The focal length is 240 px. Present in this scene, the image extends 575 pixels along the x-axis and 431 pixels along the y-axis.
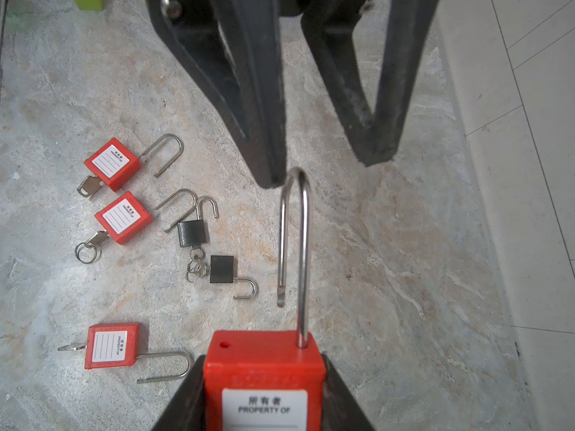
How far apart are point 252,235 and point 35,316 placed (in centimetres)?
25.2

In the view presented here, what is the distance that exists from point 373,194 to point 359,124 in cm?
32.8

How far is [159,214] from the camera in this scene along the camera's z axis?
287 millimetres

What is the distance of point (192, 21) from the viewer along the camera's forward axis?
0.278 feet

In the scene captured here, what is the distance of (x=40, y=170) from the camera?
0.253 metres

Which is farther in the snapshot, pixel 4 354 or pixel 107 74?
pixel 107 74

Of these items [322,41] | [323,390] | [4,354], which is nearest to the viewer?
[323,390]

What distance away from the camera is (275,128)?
0.218 feet

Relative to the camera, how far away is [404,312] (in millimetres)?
374

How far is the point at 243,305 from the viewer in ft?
0.974

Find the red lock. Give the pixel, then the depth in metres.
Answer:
[263, 369], 0.071 metres

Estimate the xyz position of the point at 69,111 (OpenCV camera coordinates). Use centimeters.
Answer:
(-27.3, -12.2, 27.9)

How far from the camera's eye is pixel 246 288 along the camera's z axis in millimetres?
303

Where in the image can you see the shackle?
(303, 242)

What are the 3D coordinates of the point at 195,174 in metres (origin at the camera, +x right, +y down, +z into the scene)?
(-0.125, -0.050, 0.315)

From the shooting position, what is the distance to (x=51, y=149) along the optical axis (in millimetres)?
262

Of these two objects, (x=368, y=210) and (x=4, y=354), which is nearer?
(x=4, y=354)

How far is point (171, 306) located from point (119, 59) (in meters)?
0.318

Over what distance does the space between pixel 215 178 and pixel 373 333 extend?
0.298 meters
